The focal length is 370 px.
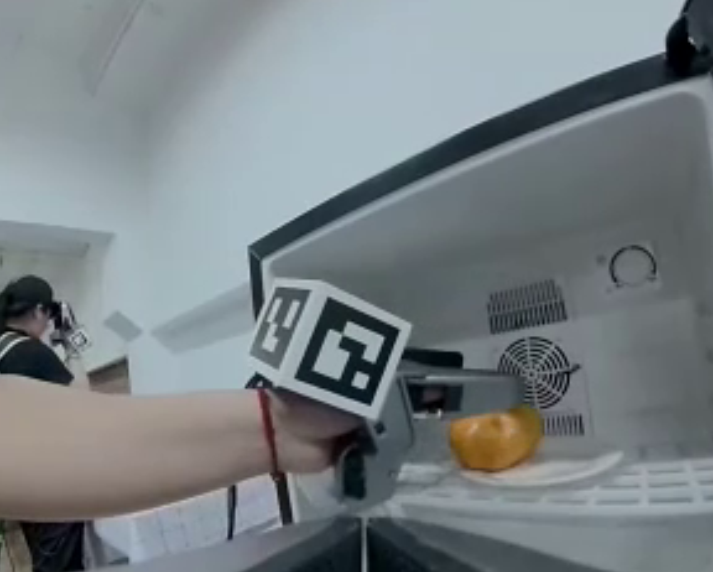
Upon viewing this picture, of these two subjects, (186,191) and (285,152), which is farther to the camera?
(186,191)

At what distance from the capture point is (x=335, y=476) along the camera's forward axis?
0.804 feet

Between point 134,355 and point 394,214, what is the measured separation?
2682mm

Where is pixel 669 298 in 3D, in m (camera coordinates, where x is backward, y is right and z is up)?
(-0.307, 0.309, -0.003)

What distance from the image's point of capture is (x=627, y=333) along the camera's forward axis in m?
0.331

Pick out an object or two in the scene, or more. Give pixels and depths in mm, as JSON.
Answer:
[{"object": "plate", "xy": [565, 471], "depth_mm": 252}]

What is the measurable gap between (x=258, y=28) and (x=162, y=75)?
3.785ft

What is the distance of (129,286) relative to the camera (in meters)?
2.349

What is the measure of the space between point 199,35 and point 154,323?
1.881m

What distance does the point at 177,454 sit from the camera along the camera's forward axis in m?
0.205

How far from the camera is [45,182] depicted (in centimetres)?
204.1

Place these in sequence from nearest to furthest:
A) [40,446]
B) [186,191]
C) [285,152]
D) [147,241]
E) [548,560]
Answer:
[548,560] → [40,446] → [285,152] → [186,191] → [147,241]

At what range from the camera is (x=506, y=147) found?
0.738 feet

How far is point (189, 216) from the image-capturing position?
196.5 centimetres

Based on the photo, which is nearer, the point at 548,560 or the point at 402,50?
the point at 548,560

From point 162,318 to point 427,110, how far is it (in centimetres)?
192.8

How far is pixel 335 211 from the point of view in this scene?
1.031 ft

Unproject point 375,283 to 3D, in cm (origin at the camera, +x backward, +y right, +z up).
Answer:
(-44.4, 2.2, 0.3)
